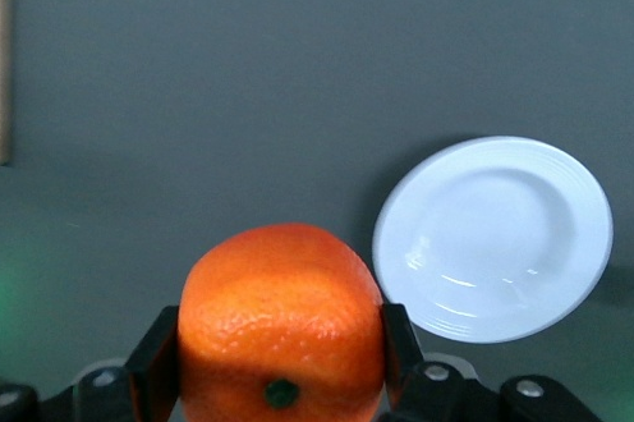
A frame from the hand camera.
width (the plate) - 231 mm
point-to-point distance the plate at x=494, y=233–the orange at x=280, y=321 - 405 mm
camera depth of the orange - 130 mm
